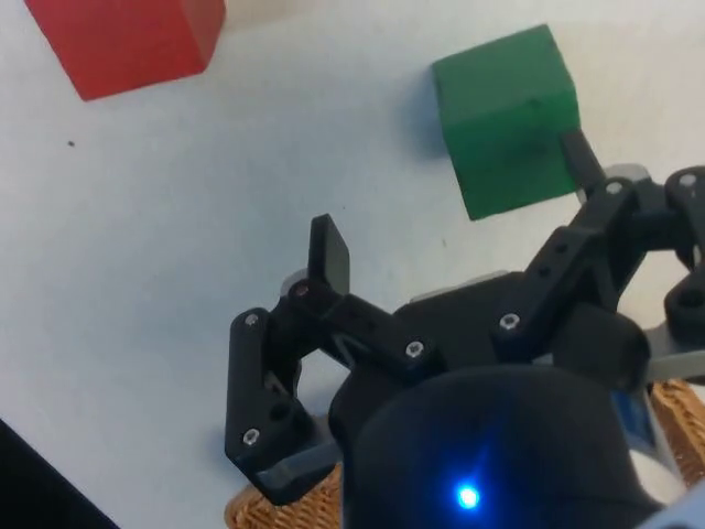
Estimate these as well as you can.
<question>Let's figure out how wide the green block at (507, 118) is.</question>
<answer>about 48 mm</answer>
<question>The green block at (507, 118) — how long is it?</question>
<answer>about 69 mm</answer>
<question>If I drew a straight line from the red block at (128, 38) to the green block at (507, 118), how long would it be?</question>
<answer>about 134 mm</answer>
